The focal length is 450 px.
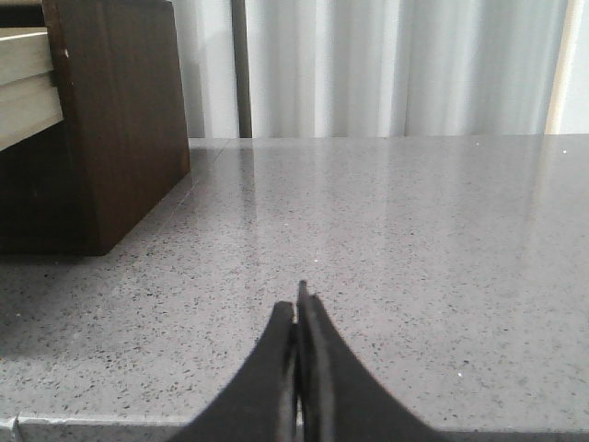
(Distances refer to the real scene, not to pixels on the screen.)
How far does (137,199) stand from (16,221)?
10.4 cm

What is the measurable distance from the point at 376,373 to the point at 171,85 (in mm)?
414

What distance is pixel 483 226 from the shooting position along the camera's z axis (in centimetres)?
42.8

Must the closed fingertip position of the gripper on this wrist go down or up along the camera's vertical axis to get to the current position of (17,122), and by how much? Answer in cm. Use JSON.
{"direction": "up", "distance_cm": 8.7}

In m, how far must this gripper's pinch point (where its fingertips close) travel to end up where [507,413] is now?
0.160

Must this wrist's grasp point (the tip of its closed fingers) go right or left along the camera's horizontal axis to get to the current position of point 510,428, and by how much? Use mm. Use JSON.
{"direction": "right", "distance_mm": 99}

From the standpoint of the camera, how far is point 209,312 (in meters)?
0.303

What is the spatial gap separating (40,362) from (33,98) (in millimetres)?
168

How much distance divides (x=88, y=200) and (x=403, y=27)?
57.1 cm

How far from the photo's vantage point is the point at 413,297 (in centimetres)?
31.6

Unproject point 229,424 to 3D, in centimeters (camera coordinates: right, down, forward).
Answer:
(-0.9, 3.1, 6.5)

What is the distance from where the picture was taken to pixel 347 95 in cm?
77.3

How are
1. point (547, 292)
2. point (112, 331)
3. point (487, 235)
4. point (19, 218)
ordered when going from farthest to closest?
point (487, 235)
point (19, 218)
point (547, 292)
point (112, 331)

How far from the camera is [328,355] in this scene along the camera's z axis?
0.085 m

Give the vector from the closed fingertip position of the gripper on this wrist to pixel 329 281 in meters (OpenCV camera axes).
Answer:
(0.026, 0.021, 0.223)

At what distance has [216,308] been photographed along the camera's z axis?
30.9 cm

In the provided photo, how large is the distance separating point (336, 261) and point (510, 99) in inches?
22.36

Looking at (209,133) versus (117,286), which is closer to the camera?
(117,286)

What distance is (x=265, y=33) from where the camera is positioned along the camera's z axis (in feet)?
2.415

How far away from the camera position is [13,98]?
11.15 inches

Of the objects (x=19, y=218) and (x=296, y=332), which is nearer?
(x=296, y=332)

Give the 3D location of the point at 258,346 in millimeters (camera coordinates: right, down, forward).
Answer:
(-7, 27, 89)

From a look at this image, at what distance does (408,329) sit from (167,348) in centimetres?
14.7

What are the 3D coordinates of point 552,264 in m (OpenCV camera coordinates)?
(0.204, 0.043, 0.357)

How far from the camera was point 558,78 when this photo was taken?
2.442 ft

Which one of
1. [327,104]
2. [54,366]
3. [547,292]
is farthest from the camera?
[327,104]

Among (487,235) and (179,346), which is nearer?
(179,346)
